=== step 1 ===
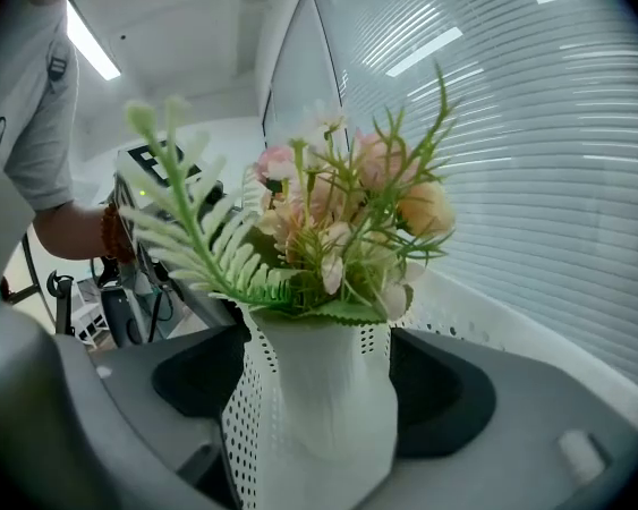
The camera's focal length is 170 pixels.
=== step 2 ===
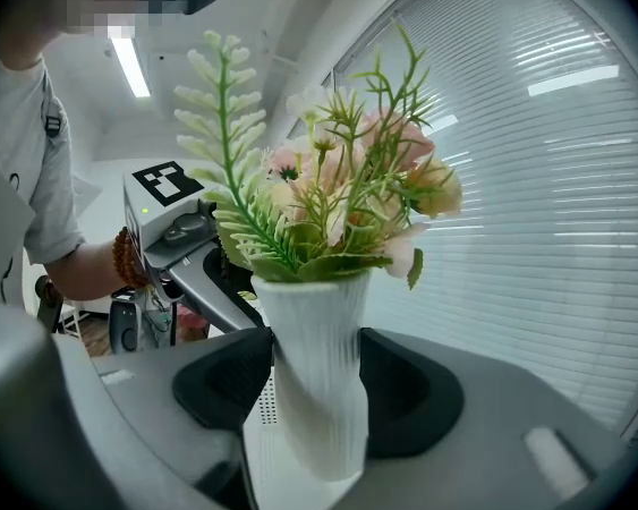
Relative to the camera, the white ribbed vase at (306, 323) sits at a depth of 0.082 metres.
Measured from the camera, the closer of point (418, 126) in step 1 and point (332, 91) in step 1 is point (418, 126) in step 1.
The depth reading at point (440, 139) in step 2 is 0.371 metres.
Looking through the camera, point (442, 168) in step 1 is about 0.324 metres away.
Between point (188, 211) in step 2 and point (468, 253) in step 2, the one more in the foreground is point (188, 211) in step 2.
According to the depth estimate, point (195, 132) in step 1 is 1.974 metres from the camera.
